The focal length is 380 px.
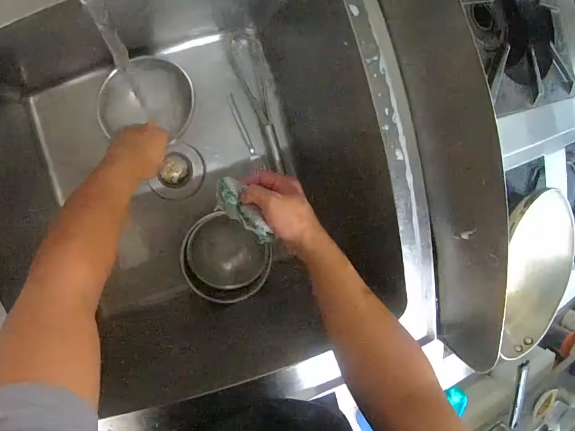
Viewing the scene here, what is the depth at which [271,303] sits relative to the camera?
678 mm

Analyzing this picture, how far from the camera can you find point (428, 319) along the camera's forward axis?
0.548 metres

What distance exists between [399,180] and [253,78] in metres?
0.407

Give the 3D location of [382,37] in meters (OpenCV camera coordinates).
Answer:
(0.127, -0.219, 0.433)

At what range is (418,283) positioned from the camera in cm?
52.3

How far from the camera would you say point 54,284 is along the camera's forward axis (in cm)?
28.5

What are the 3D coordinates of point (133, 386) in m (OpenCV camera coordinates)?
(-0.230, 0.270, 0.518)

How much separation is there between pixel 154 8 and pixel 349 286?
667 millimetres

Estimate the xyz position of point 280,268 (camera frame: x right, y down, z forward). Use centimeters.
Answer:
(-1.3, 10.3, 74.0)

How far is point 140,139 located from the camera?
1.595 feet

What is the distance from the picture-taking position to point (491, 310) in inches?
15.89

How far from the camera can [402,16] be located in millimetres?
420

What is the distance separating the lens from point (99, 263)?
1.134 ft

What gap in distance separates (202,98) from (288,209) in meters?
0.400

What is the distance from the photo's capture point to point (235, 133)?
2.497ft
